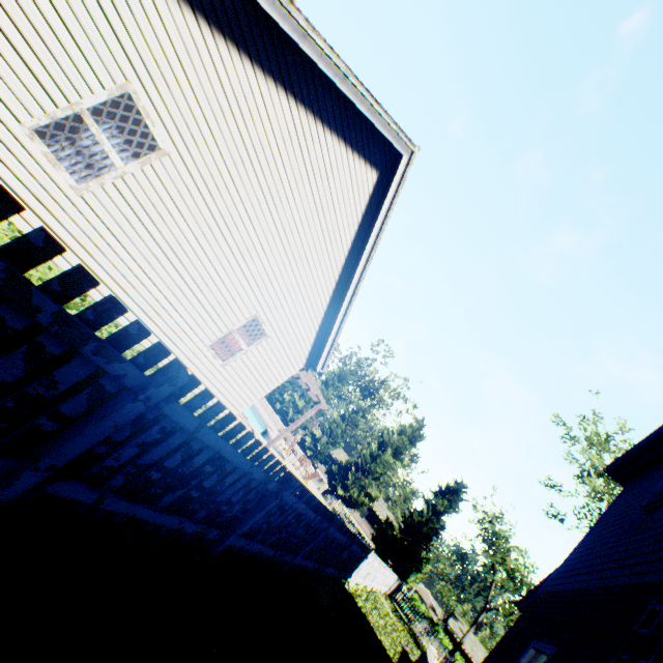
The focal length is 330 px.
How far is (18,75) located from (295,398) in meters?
39.5

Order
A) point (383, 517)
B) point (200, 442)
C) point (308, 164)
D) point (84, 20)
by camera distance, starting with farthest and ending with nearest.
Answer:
point (383, 517) → point (308, 164) → point (84, 20) → point (200, 442)

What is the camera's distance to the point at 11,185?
4676 millimetres

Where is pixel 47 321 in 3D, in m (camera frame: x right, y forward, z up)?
(-1.34, 1.56, 0.05)

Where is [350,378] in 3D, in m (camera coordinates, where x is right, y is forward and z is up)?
(2.47, 42.66, -6.07)

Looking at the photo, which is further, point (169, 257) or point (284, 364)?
point (284, 364)

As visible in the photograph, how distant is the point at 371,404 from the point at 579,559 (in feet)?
112

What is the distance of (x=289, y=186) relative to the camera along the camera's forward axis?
7.19m

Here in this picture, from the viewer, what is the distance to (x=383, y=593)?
2231 cm

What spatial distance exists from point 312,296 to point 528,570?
183 feet

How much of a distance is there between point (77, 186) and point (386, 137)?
6.08 metres

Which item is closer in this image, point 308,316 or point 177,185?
point 177,185

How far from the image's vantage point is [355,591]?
40.3 feet

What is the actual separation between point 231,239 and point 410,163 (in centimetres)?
479

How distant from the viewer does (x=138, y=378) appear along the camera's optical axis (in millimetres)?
2023

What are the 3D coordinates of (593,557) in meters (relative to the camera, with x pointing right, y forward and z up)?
(4.24, 5.37, -3.66)

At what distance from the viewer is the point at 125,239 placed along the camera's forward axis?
5.89 metres

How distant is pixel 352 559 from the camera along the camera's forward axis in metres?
9.76

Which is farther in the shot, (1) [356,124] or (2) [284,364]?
(2) [284,364]

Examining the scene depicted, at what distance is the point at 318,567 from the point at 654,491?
655 centimetres

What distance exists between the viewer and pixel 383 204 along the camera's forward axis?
8.57 metres

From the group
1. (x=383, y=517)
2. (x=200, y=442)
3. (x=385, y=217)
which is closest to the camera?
(x=200, y=442)

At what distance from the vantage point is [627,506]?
6.02 meters
